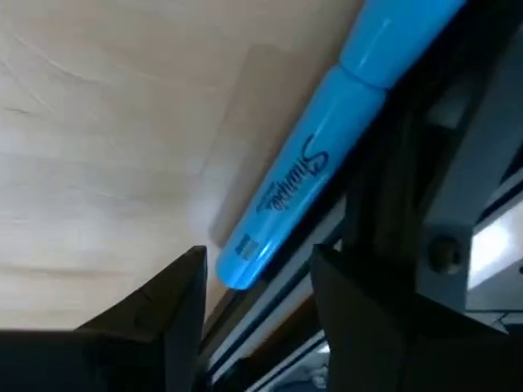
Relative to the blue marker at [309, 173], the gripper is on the left.
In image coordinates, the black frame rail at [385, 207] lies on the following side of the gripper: right.
